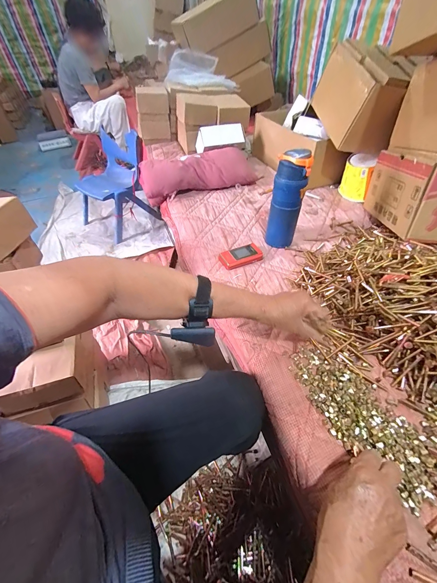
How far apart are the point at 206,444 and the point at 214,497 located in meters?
0.444

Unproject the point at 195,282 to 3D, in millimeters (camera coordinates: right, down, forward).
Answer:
(-33, -14, 381)

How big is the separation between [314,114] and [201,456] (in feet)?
3.441

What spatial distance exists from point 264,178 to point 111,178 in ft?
2.927

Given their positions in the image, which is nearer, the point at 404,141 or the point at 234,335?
the point at 234,335

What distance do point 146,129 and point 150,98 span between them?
124 millimetres

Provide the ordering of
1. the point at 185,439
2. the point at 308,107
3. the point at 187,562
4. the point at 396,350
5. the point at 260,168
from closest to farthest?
the point at 185,439
the point at 396,350
the point at 187,562
the point at 308,107
the point at 260,168

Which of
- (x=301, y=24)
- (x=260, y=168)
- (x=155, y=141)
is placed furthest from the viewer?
(x=301, y=24)

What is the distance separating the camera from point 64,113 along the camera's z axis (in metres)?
1.754

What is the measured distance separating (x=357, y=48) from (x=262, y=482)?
1.217 meters

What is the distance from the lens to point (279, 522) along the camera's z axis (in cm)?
63.5

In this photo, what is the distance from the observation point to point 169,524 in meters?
0.671

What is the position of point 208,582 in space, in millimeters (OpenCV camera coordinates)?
(-23, 649, 582)

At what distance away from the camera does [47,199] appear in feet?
5.724

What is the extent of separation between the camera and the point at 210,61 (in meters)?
1.200

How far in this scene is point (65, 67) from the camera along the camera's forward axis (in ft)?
5.198

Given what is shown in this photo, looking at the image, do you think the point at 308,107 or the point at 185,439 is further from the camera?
the point at 308,107

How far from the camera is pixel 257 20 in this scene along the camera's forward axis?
1.342 metres

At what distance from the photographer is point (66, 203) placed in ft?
5.348

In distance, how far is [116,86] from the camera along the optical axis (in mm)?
1785

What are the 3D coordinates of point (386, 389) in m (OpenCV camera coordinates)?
(0.276, 0.162, 0.429)

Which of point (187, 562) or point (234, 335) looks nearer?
point (234, 335)

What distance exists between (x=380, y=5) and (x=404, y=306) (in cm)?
118.6
